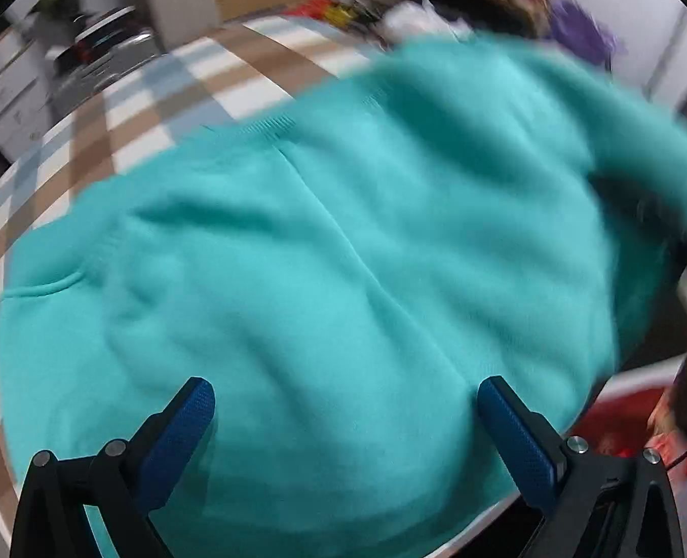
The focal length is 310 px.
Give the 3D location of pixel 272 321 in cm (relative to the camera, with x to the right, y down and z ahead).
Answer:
(-2.5, 1.5, 10.8)

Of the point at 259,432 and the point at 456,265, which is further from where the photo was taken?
the point at 456,265

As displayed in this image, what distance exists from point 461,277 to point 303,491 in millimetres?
99

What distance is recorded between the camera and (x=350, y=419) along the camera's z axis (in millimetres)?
94

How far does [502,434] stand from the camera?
8.0cm

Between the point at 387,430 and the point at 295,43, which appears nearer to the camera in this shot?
the point at 387,430

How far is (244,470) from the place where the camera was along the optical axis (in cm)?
8.7

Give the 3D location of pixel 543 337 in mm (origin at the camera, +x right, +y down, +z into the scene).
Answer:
(81, 23, 107)

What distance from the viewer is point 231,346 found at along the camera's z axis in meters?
0.105

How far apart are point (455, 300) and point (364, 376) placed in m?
0.046

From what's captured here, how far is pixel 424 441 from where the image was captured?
0.301 feet

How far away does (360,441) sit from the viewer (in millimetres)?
91

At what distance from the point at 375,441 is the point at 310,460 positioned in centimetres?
2.2

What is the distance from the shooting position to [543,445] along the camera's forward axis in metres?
0.060

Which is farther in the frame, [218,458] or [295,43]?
[295,43]

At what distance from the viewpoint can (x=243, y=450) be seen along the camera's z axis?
0.090 m

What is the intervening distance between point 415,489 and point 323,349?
59mm

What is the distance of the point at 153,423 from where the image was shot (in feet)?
0.223

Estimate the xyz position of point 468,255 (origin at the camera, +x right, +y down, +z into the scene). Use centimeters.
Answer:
(5.2, -1.0, 12.3)

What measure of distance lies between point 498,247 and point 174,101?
12.85 inches

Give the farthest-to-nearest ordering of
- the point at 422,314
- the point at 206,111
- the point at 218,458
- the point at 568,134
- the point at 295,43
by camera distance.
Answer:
the point at 295,43
the point at 206,111
the point at 568,134
the point at 422,314
the point at 218,458

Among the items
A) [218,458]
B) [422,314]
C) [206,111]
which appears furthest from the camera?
[206,111]

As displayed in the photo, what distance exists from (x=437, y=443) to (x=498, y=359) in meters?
0.041
